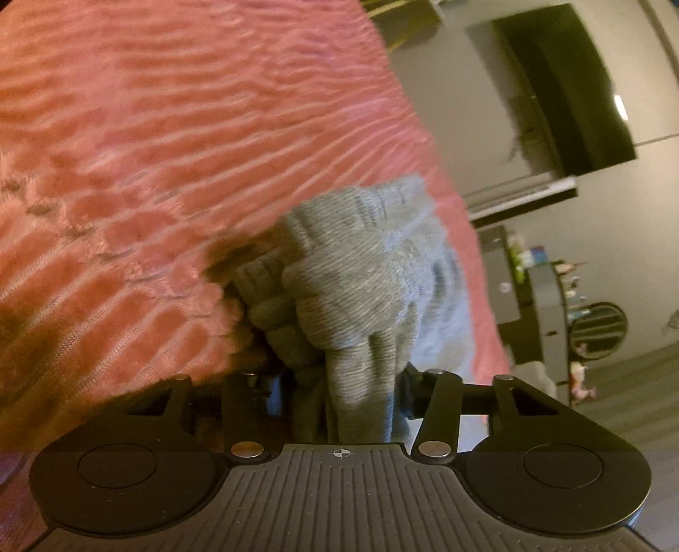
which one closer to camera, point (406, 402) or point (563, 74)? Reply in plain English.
point (406, 402)
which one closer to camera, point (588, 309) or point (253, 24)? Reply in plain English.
point (253, 24)
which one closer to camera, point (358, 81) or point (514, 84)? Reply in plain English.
point (358, 81)
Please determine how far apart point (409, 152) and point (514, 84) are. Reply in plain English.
It's about 63.8 inches.
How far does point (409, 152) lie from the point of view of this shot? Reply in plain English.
I'd estimate 13.6 inches.
